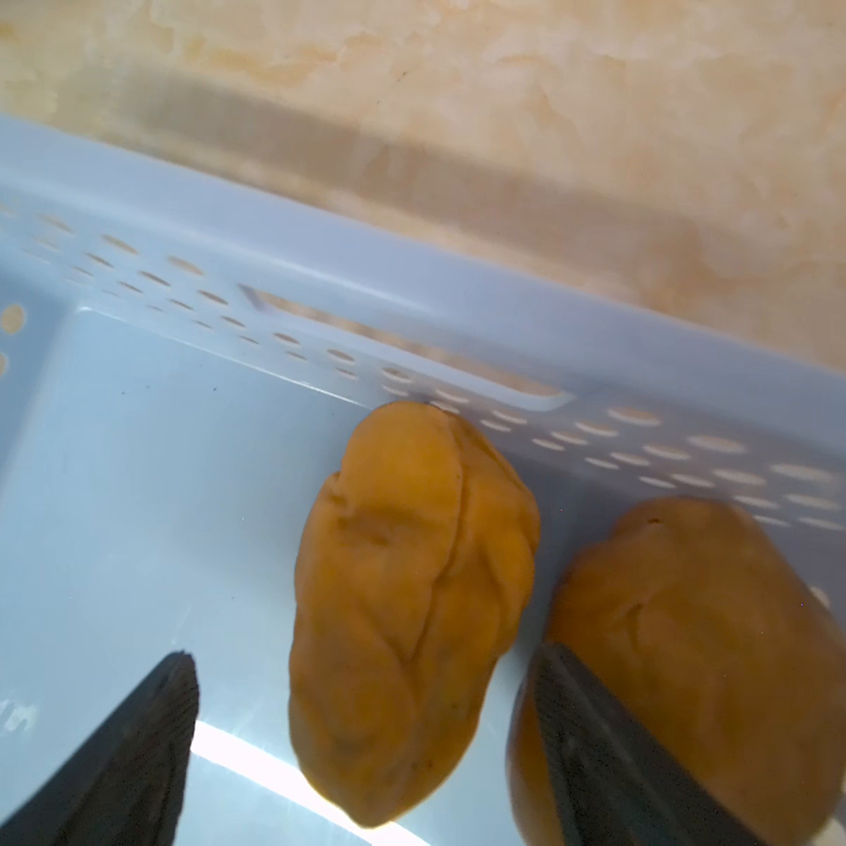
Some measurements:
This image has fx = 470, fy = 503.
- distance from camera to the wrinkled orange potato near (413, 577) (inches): 3.9
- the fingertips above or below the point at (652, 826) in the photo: above
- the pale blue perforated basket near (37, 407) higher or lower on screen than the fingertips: higher
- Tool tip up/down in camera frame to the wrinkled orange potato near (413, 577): up
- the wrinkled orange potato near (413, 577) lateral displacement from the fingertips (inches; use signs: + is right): 0.4
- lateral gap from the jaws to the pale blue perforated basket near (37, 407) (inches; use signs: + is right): -4.3
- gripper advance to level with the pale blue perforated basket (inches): 3.0
